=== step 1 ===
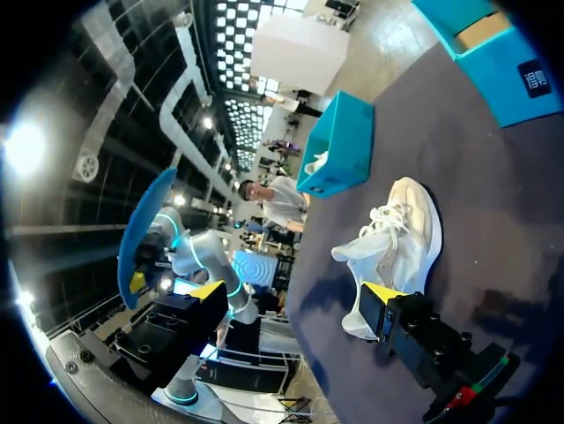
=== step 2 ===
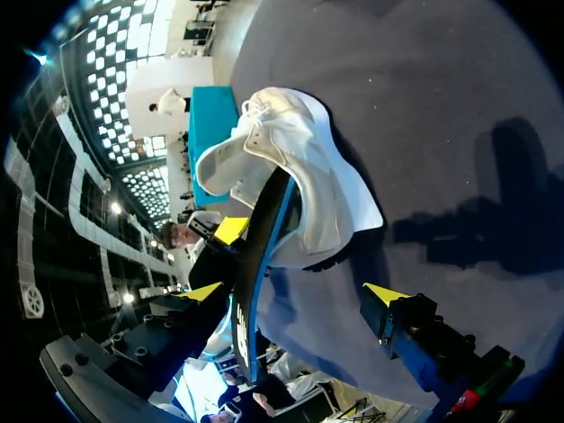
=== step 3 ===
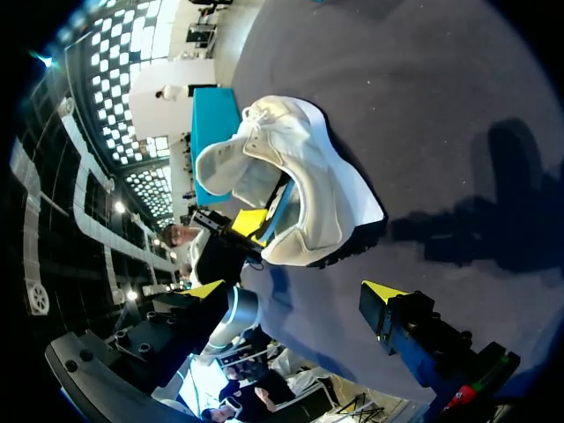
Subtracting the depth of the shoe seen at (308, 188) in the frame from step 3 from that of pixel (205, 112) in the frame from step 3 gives 29 centimeters.
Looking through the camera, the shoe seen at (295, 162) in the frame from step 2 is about 17 centimeters away.
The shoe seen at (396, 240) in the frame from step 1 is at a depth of 23 centimeters.
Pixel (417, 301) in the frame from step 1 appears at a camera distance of 7 centimeters.
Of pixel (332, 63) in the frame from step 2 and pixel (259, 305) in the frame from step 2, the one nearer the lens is pixel (332, 63) in the frame from step 2.
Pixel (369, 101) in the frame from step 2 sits 16 centimeters from the camera.
